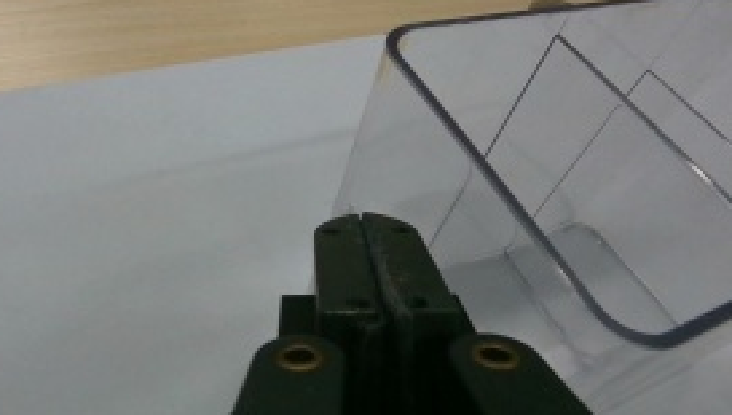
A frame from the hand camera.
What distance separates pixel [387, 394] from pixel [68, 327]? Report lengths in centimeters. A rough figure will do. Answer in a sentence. I'd say 11 cm.
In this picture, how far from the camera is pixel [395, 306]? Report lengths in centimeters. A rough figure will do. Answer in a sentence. I'd estimate 8 cm.
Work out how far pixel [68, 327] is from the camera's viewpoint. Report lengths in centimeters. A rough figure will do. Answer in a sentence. It's 15 cm away.
